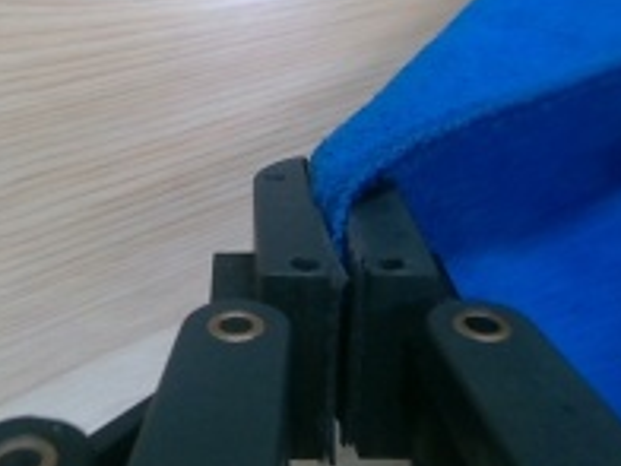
When you look at this picture and think about how far things are from the camera, which would you say is nearer, the spot at pixel column 83, row 4 or the spot at pixel column 125, row 432?
Answer:
The spot at pixel column 125, row 432
Which sits in front relative to the camera, the spot at pixel column 343, row 52 or the spot at pixel column 182, row 394?
Answer:
The spot at pixel column 182, row 394
What's the distance between the spot at pixel column 194, row 347 and the spot at pixel column 125, row 432?
Answer:
1.1 cm
How much distance separates the camera from the spot at pixel column 194, row 347?
Answer:
6.9 cm
The spot at pixel column 537, row 239 and the spot at pixel column 179, row 153: distance?
Answer:
7.9 cm
Compute the depth of the spot at pixel column 537, row 239 in camera coordinates.
Answer:
13.8 cm
